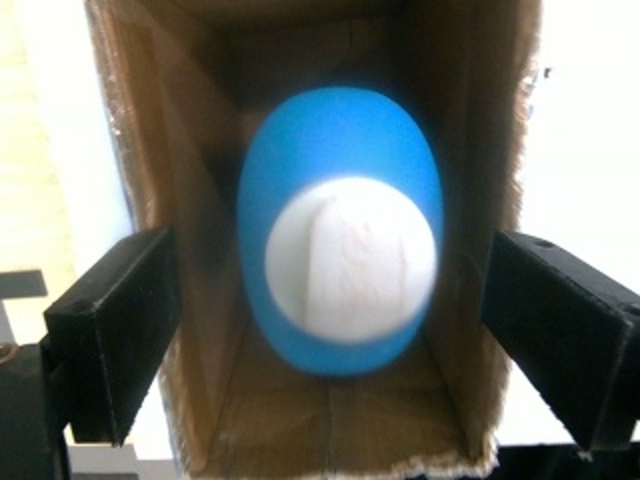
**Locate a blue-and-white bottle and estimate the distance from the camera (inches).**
(343, 259), 3.7 inches

